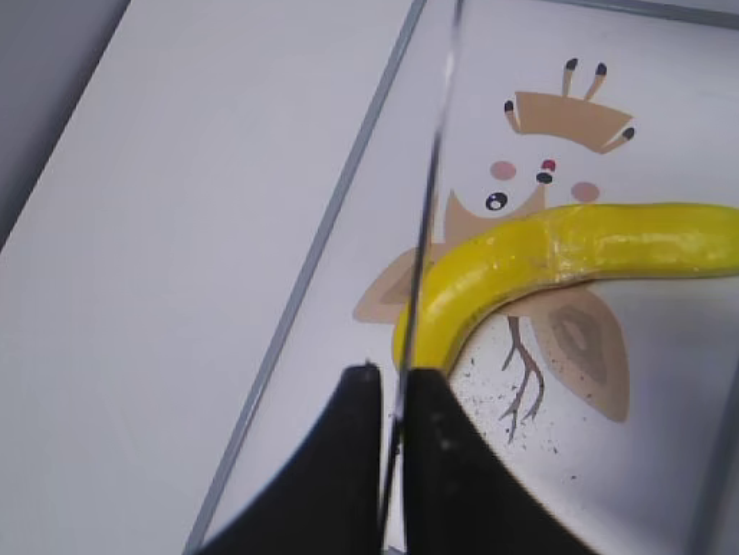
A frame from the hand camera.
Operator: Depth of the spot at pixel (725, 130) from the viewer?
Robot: Around 332 millimeters.
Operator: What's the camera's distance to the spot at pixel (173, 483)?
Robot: Estimated at 388 millimeters.
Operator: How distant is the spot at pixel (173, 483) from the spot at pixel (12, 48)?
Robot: About 282 millimeters apart.
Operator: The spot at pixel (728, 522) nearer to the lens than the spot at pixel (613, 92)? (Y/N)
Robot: Y
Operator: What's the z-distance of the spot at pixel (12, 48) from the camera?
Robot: 437 millimeters.
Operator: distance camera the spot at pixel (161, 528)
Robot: Around 384 millimeters.
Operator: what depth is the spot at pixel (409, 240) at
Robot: Somewhere near 368 millimeters.
